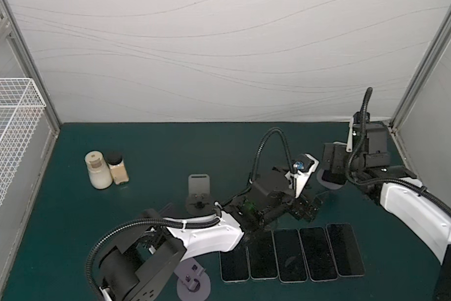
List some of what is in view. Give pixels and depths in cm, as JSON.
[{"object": "phone with cracked screen", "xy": [315, 243], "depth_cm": 95.3}, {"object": "black folding phone stand", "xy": [259, 187], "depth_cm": 68.5}, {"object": "small brown bottle", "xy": [116, 164], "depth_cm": 101.6}, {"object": "cream plastic bottle", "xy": [101, 177], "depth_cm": 105.3}]
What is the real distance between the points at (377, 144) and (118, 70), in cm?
76.4
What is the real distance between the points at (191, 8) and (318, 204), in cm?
59.1
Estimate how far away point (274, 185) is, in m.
0.693
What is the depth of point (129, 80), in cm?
112.8
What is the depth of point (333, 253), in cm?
93.2
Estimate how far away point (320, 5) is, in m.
0.946
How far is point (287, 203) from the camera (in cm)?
77.2
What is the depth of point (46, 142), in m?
1.222
